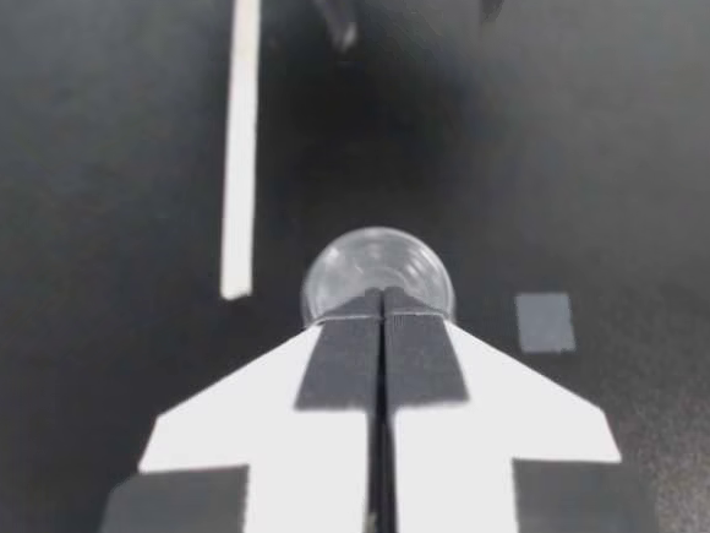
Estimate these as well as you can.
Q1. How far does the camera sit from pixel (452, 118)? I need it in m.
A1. 0.293 metres

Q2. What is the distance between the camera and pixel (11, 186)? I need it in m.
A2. 0.273 metres

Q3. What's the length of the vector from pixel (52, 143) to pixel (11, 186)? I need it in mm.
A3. 21 millimetres

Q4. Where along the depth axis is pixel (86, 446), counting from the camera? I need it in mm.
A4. 241 millimetres

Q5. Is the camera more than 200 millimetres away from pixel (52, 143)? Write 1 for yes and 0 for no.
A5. 1

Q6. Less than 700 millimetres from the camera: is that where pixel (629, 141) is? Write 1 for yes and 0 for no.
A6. 1

